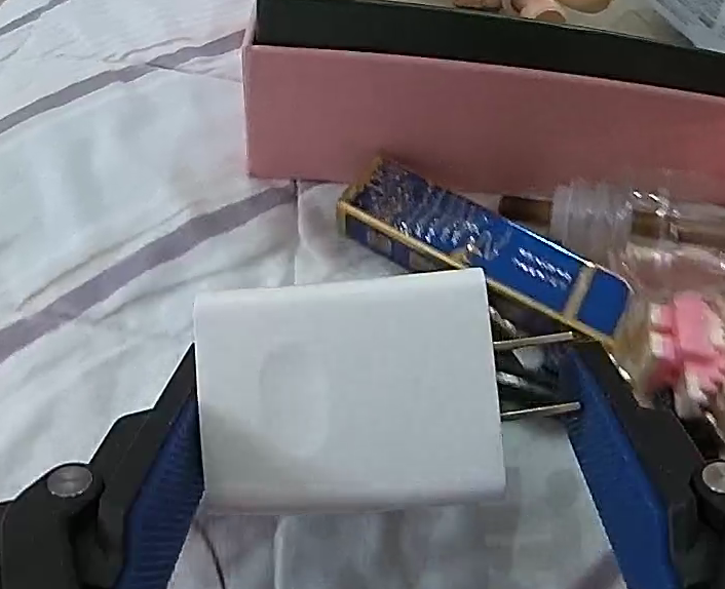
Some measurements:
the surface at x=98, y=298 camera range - 14 centimeters
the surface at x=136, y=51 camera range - 19 centimeters
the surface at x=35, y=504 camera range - 7 centimeters
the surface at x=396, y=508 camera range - 10 centimeters
